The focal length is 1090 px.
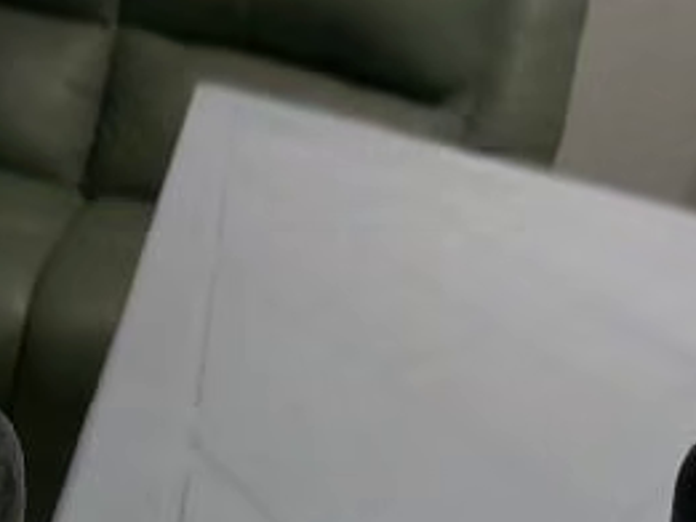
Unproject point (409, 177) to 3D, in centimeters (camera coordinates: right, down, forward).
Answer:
(4.2, -5.5, 75.0)

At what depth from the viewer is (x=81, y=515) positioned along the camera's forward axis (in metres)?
0.273

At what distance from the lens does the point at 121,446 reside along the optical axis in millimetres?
311

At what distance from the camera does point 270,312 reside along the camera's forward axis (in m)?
0.447

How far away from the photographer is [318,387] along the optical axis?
392mm

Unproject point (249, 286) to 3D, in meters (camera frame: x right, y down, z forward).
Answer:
(-0.042, 0.012, 0.470)

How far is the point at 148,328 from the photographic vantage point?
39.5cm

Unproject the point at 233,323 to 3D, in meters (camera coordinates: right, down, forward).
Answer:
(-0.045, 0.025, 0.425)

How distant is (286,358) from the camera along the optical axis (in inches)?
16.04

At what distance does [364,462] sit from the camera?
34.9 cm

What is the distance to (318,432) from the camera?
35.8 centimetres

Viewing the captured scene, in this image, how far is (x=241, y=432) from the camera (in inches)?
13.44
